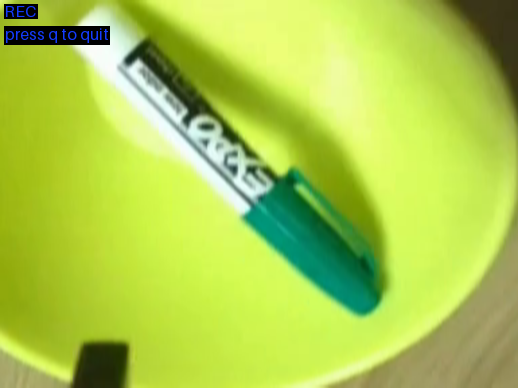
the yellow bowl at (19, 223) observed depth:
30.7 centimetres.
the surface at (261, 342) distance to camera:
32.4 centimetres.
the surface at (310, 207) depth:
31.9 centimetres.
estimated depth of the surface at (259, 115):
34.1 centimetres.
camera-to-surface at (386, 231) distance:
32.1 centimetres.
